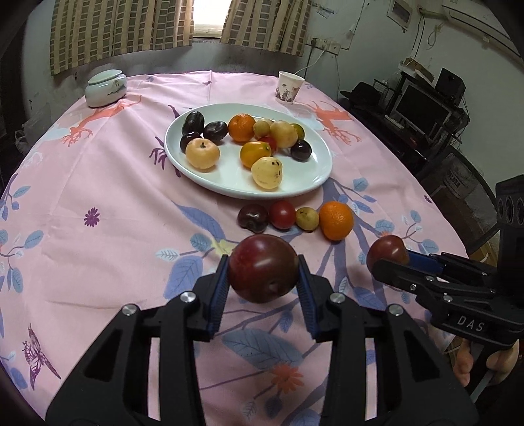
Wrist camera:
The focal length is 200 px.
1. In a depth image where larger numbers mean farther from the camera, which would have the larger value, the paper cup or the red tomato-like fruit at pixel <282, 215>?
the paper cup
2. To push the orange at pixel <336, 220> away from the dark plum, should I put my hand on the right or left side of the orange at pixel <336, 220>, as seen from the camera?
left
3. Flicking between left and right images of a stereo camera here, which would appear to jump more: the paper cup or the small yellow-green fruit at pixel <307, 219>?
the small yellow-green fruit
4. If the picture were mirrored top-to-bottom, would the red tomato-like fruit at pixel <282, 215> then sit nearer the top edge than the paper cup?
yes
